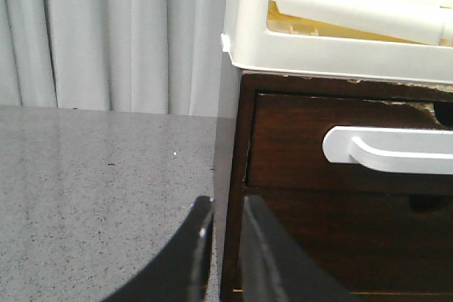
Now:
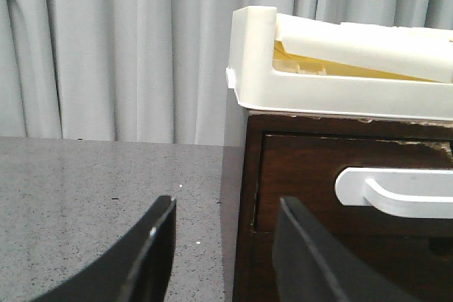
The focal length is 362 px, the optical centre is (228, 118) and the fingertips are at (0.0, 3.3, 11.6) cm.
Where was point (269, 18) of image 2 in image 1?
out of view
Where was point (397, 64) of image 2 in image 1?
[387, 26]
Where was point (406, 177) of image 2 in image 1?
[390, 135]
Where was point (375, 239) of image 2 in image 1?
[360, 195]
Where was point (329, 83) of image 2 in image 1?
[322, 44]
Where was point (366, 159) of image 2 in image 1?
[353, 118]
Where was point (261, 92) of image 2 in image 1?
[254, 52]
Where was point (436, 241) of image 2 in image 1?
[415, 199]
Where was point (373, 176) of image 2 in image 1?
[359, 134]
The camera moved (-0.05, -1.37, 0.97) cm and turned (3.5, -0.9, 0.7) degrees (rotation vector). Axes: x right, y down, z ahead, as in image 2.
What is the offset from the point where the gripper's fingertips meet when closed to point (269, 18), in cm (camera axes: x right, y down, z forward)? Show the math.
Same point in image 1: out of view, so can't triangulate
Estimated depth ≈ 24.9 cm
Right of the camera = (x - centre x) × depth / focal length = (269 - 228) × 24.9 / 362 = 2.8 cm
Down from the camera = (y - centre y) × depth / focal length = (18 - 118) × 24.9 / 362 = -6.9 cm
Offset = (right, down, depth) - fingertips = (2.8, -6.9, 24.9) - (0.0, 3.3, 11.6) = (2.8, -10.2, 13.3) cm
Would closing now pinch that exact spot? no
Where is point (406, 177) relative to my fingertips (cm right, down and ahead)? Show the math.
Same point in image 1: (390, 135)
Lens distortion: small, but there's too little parallax to triangulate reliably
Estimated depth ≈ 26.8 cm
Right of the camera ≈ 13.0 cm
Down from the camera ≈ 4.3 cm
Offset = (right, down, depth) - fingertips = (13.0, 4.3, 26.8) - (0.0, 3.3, 11.6) = (13.0, 1.0, 15.2) cm
Would closing now pinch that exact spot? no
